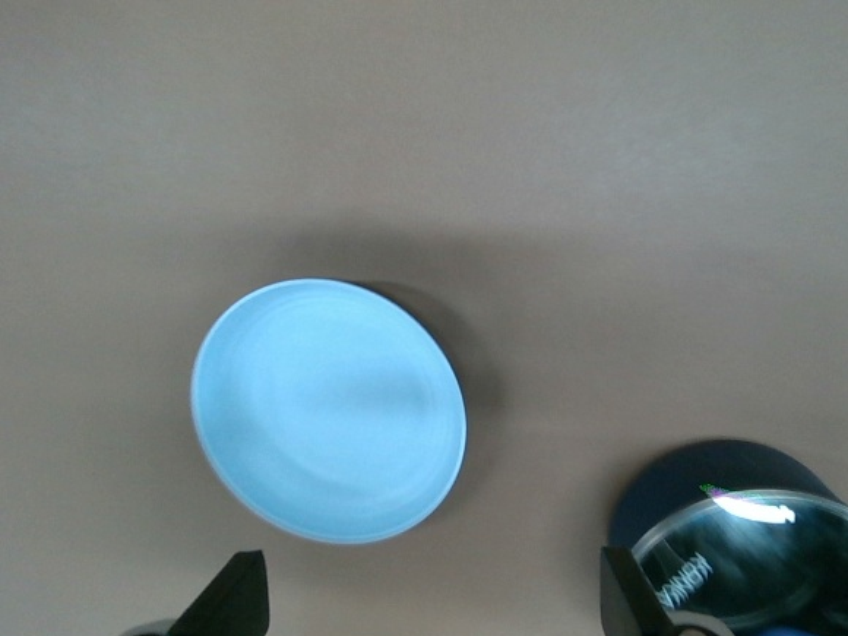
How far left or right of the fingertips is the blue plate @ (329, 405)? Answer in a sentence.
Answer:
Measured left/right from the fingertips, the blue plate @ (329, 405) sits 3.6 inches to the left.
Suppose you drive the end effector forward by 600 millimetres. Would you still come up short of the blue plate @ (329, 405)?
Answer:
No
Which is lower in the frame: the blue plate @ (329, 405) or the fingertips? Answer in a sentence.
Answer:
In the frame, the fingertips appear lower than the blue plate @ (329, 405).
